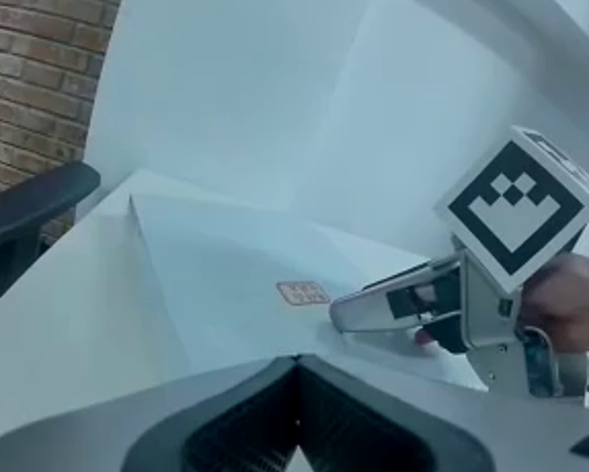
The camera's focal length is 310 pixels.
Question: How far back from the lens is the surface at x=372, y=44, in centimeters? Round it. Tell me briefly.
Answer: 66 centimeters, roughly.

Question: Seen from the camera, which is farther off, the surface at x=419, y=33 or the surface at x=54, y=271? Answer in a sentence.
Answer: The surface at x=419, y=33 is deeper.

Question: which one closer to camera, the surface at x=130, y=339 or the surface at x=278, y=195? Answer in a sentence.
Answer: The surface at x=130, y=339 is nearer the lens.

